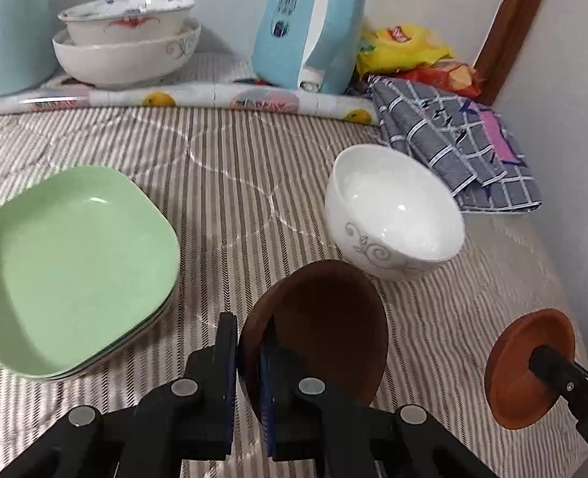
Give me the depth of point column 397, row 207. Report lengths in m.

0.296 m

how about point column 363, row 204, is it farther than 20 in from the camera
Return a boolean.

false

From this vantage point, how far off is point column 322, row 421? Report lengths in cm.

6.5 cm

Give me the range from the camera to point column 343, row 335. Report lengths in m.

0.130 m

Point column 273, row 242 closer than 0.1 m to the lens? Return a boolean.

false

